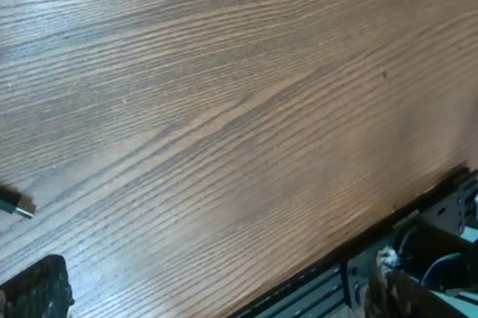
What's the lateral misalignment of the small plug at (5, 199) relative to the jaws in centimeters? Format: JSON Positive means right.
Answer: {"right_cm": -14.7}
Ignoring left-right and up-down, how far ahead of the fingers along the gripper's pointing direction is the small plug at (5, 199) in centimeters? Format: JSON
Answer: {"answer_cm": 16.5}
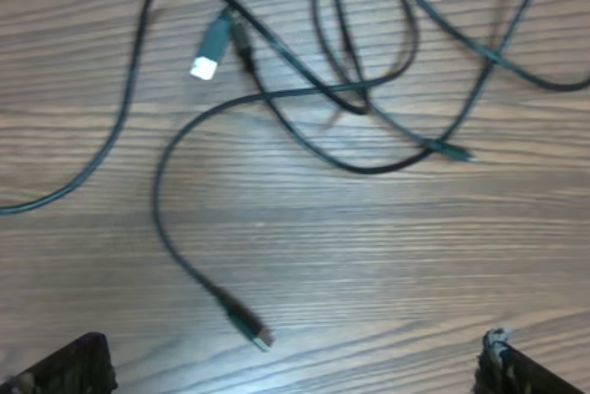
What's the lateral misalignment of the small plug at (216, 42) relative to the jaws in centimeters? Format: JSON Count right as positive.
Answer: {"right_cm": -5.6}
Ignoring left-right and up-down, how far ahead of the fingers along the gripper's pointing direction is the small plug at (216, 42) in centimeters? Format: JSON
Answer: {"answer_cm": 25.8}
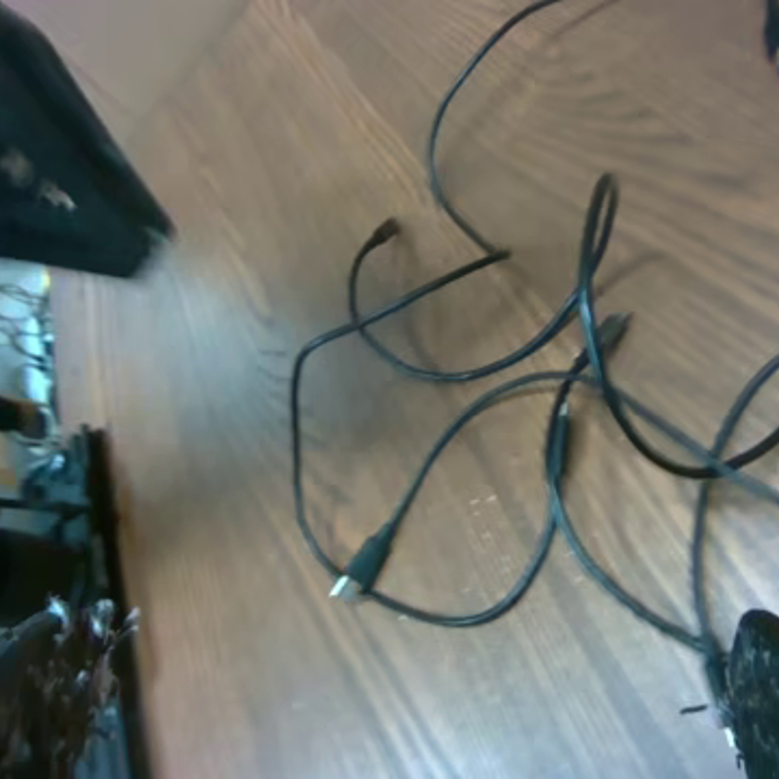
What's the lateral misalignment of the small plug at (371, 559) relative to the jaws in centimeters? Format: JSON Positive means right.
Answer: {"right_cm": -3.2}
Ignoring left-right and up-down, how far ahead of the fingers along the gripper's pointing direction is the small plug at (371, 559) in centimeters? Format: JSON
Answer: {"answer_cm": 25.2}
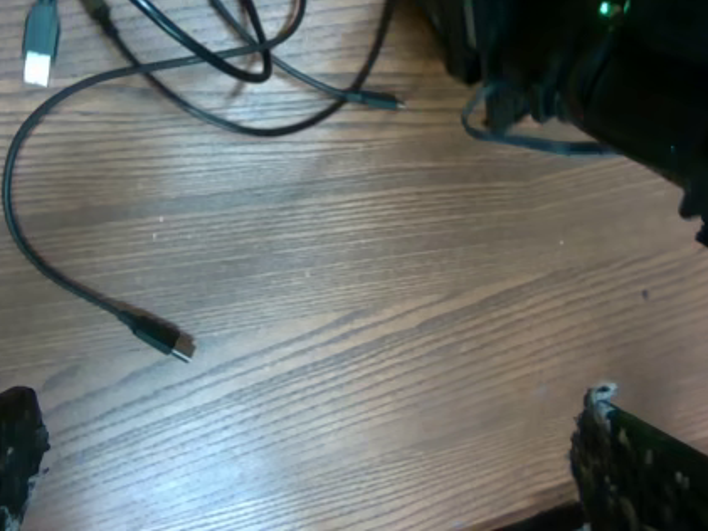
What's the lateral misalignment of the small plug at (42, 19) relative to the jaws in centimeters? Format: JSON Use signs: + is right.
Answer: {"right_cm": -14.4}
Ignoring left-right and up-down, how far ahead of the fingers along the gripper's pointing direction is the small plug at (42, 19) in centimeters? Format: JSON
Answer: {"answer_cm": 23.6}
